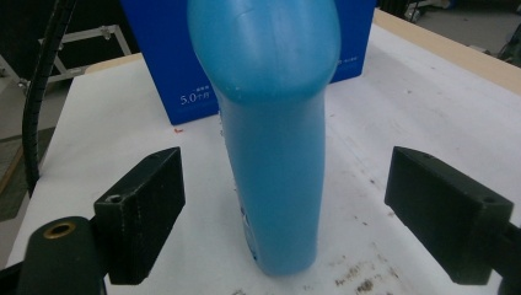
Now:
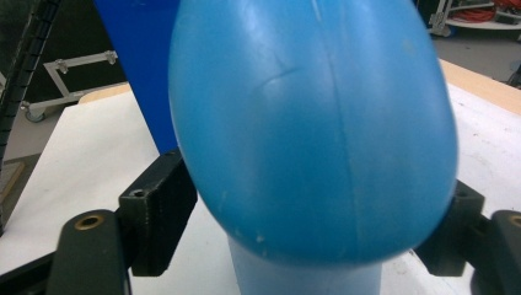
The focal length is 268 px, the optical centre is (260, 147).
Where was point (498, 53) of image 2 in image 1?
[495, 25]
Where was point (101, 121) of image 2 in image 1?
[109, 88]
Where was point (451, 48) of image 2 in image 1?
[449, 20]
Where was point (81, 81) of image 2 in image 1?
[77, 58]
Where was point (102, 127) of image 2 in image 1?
[111, 93]
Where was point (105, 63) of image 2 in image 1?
[100, 38]
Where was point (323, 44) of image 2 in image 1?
[278, 1]
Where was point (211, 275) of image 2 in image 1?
[215, 201]
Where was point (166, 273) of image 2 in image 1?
hidden
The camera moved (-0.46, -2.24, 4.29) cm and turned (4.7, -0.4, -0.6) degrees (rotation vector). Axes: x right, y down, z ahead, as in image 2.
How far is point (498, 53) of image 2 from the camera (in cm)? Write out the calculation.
In image 1: (495, 25)
Lens distortion: small
Without the rotation = (495, 25) rotated by (-4.7, 0.4, 0.6) degrees = (492, 52)
Shift in x = 492 − 498 = -6 px, too small to triangulate
Depth by eye ≈ 194.0 cm
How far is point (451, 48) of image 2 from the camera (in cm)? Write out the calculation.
In image 1: (449, 20)
Lens distortion: small
Without the rotation = (449, 20) rotated by (-4.7, 0.4, 0.6) degrees = (446, 47)
Shift in x = 446 − 451 = -5 px, too small to triangulate
Depth by eye ≈ 209.4 cm
